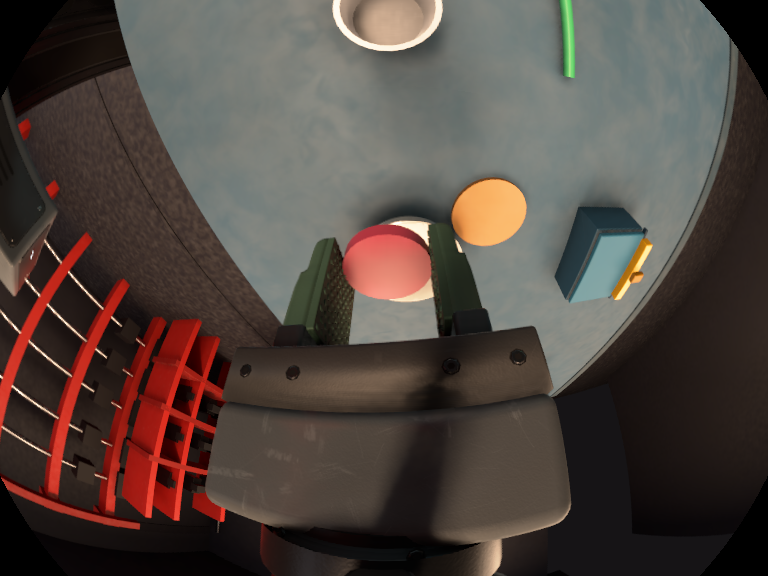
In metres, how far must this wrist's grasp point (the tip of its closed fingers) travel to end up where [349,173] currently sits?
0.15

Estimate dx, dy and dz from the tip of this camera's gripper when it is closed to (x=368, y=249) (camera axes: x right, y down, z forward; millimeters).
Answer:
(-9, -3, -15)

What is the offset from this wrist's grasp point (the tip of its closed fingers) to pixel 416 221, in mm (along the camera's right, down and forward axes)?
(30, -50, 112)

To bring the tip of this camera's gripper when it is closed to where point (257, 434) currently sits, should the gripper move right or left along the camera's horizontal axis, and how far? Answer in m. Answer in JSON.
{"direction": "left", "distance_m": 0.035}

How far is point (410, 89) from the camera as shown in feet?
0.57

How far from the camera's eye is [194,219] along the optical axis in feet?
3.76

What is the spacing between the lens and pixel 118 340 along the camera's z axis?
2.04 metres

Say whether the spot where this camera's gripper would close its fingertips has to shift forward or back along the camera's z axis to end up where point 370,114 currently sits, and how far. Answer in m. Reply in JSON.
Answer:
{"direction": "forward", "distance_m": 0.063}

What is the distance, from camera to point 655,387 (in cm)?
205.5

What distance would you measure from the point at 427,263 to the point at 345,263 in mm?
39

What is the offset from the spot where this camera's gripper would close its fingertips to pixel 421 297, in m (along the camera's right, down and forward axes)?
(0.047, 0.027, 0.202)

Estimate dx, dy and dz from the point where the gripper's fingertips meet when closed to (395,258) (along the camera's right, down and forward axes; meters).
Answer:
(0.004, 0.001, -0.011)

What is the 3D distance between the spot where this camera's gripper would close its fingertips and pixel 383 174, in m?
0.15

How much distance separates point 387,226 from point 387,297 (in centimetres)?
4.3

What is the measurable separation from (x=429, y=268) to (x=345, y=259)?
4.1cm

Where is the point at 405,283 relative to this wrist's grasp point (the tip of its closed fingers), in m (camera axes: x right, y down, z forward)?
(0.009, 0.012, 0.002)

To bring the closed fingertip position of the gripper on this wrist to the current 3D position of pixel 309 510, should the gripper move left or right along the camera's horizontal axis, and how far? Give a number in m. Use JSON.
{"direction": "left", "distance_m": 0.018}

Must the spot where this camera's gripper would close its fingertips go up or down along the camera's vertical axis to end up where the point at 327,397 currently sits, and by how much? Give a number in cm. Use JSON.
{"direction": "down", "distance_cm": 4.3}

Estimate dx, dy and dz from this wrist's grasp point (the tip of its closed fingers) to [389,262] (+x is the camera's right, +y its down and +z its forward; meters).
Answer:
(0.001, 0.003, -0.009)

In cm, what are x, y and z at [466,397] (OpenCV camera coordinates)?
(1.9, 2.6, 5.5)
